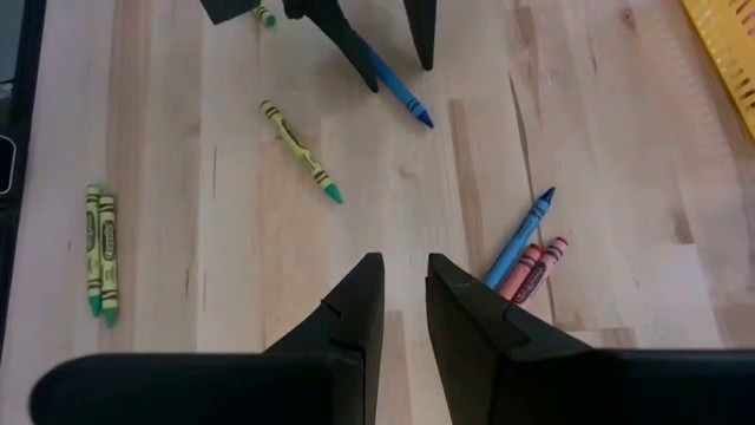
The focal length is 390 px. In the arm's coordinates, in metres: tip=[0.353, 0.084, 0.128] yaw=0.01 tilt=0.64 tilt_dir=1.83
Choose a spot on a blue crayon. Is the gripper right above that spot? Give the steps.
Blue crayon: at (507, 259)
Going straight down, the gripper lands at: (430, 294)
Offset right in the picture ≈ 0.046 m
Offset up in the picture ≈ 0.021 m
Picture right, in the arm's axes = (cos(yaw), sin(yaw)) = (cos(0.01), sin(0.01)) = (1.000, 0.010)
Picture up, in the arm's axes = (-sin(yaw), cos(yaw)) = (-0.010, 1.000)
Move = offset right * picture right + offset up * picture up = 0.046 * (1.000, 0.010) + 0.021 * (-0.010, 1.000) = (0.046, 0.021) m
New position = tip + move = (0.353, 0.084) + (0.046, 0.021) = (0.399, 0.105) m
Length of the move = sqrt(0.046^2 + 0.021^2) = 0.051 m
Lined up (within 0.02 m)? 0.051 >= 0.02, so no
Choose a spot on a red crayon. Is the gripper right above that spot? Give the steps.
Red crayon: at (544, 267)
Going straight down, the gripper lands at: (430, 294)
Offset right in the picture ≈ 0.066 m
Offset up in the picture ≈ 0.015 m
Picture right, in the arm's axes = (cos(yaw), sin(yaw)) = (cos(0.01), sin(0.01)) = (1.000, 0.010)
Picture up, in the arm's axes = (-sin(yaw), cos(yaw)) = (-0.010, 1.000)
Move = offset right * picture right + offset up * picture up = 0.066 * (1.000, 0.010) + 0.015 * (-0.010, 1.000) = (0.066, 0.016) m
New position = tip + move = (0.353, 0.084) + (0.066, 0.016) = (0.419, 0.100) m
Length of the move = sqrt(0.066^2 + 0.016^2) = 0.068 m
Lined up (within 0.02 m)? 0.068 >= 0.02, so no
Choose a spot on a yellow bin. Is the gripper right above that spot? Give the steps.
Yellow bin: at (729, 57)
Going straight down, the gripper lands at: (430, 294)
Offset right in the picture ≈ 0.181 m
Offset up in the picture ≈ 0.137 m
Picture right, in the arm's axes = (cos(yaw), sin(yaw)) = (cos(0.01), sin(0.01)) = (1.000, 0.010)
Picture up, in the arm's axes = (-sin(yaw), cos(yaw)) = (-0.010, 1.000)
Move = offset right * picture right + offset up * picture up = 0.181 * (1.000, 0.010) + 0.137 * (-0.010, 1.000) = (0.180, 0.139) m
New position = tip + move = (0.353, 0.084) + (0.180, 0.139) = (0.533, 0.223) m
Length of the move = sqrt(0.180^2 + 0.139^2) = 0.227 m
Lined up (within 0.02 m)? 0.227 >= 0.02, so no
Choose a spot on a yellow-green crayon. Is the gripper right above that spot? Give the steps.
Yellow-green crayon: at (268, 108)
Going straight down, the gripper lands at: (430, 294)
Offset right in the picture ≈ -0.109 m
Offset up in the picture ≈ 0.128 m
Picture right, in the arm's axes = (cos(yaw), sin(yaw)) = (cos(0.01), sin(0.01)) = (1.000, 0.010)
Picture up, in the arm's axes = (-sin(yaw), cos(yaw)) = (-0.010, 1.000)
Move = offset right * picture right + offset up * picture up = -0.109 * (1.000, 0.010) + 0.128 * (-0.010, 1.000) = (-0.110, 0.127) m
New position = tip + move = (0.353, 0.084) + (-0.110, 0.127) = (0.243, 0.211) m
Length of the move = sqrt((-0.110)^2 + 0.127^2) = 0.168 m
Lined up (within 0.02 m)? 0.168 >= 0.02, so no
